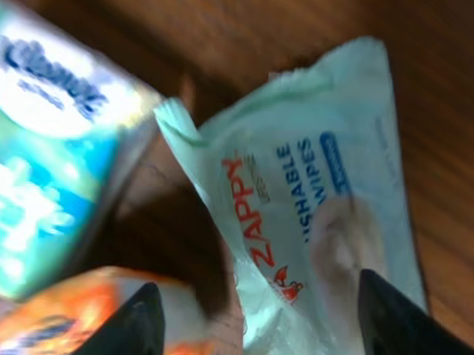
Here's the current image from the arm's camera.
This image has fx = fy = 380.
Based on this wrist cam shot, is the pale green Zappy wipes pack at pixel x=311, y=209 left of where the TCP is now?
no
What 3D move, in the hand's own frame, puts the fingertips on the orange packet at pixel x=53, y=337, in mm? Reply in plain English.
Expressed in the hand's own frame, the displacement to the orange packet at pixel x=53, y=337 is 47 millimetres to the left, 4 millimetres down and 5 millimetres back.
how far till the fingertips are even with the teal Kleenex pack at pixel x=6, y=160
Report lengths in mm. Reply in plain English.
The teal Kleenex pack at pixel x=6, y=160 lies ahead of the gripper tips, along the gripper axis, by 17 millimetres.
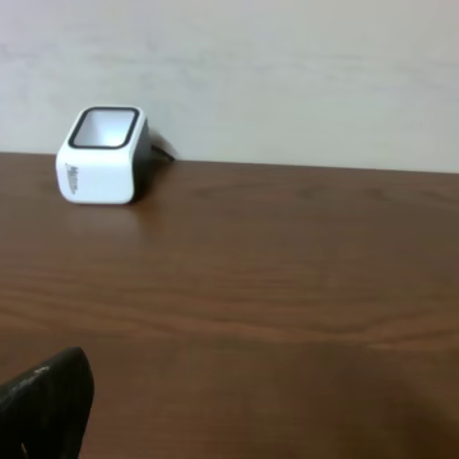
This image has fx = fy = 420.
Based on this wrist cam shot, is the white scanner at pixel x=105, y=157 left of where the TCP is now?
yes
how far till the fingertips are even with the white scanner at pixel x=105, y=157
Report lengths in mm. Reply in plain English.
The white scanner at pixel x=105, y=157 lies ahead of the gripper tips, along the gripper axis, by 387 millimetres.
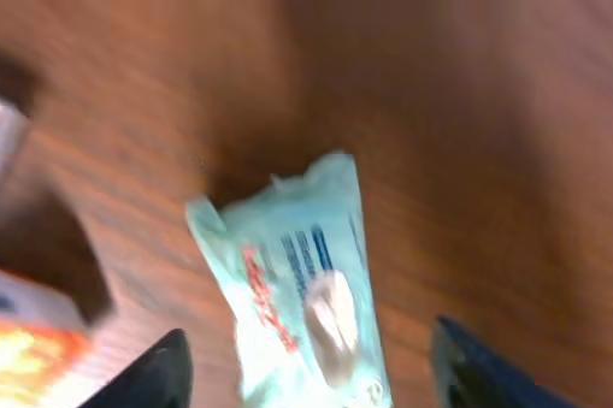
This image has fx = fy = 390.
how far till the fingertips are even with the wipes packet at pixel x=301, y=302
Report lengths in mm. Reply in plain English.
The wipes packet at pixel x=301, y=302 lies ahead of the gripper tips, along the gripper axis, by 53 millimetres.
